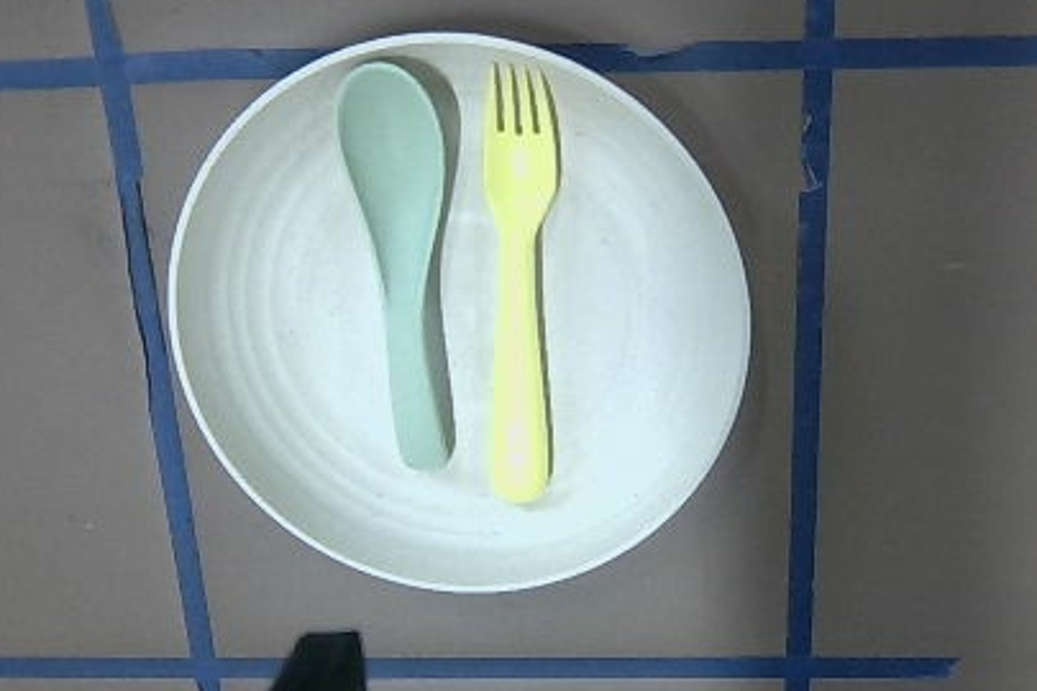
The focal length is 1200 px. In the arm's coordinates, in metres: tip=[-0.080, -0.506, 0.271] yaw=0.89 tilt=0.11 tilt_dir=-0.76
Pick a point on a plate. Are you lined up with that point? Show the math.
Plate: pixel (272, 275)
Where the gripper would land: (693, 237)
Error right in the image ≈ -0.149 m
Error up in the image ≈ -0.011 m
Image right, in the arm's axes = (cos(yaw), sin(yaw)) = (cos(0.89), sin(0.89)) = (0.629, 0.777)
Image up, in the arm's axes = (-sin(yaw), cos(yaw)) = (-0.777, 0.629)
Move = error right × image right + error up × image up = -0.149 × (0.629, 0.777) + (-0.011) × (-0.777, 0.629) = (-0.085, -0.123) m
Target = tip + move = (-0.080, -0.506) + (-0.085, -0.123) = (-0.165, -0.629) m
Length of the move = √((-0.085)² + (-0.123)²) = 0.150 m
Lined up (within 0.02 m)? 0.150 ≥ 0.02, so no
